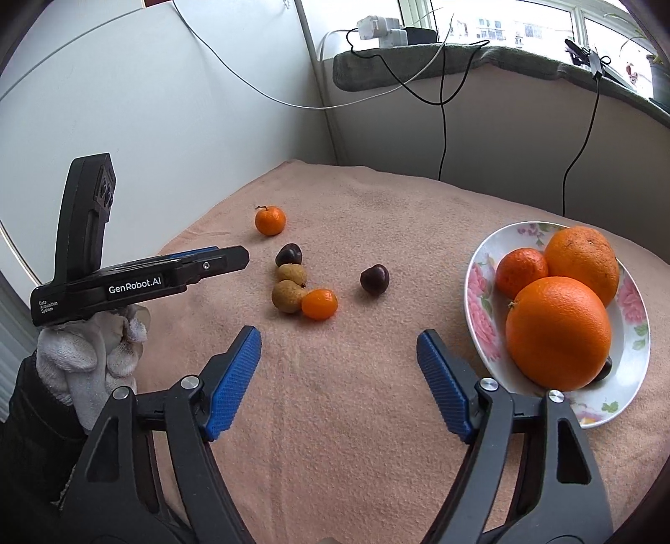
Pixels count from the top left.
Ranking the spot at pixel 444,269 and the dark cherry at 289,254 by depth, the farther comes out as the dark cherry at 289,254.
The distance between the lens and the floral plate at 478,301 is 5.9 in.
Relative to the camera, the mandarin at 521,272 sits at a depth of 5.4 in.
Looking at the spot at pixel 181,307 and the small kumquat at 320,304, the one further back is the spot at pixel 181,307.
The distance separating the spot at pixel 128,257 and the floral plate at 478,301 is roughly 16.4 in.
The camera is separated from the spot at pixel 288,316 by 8.2 in.
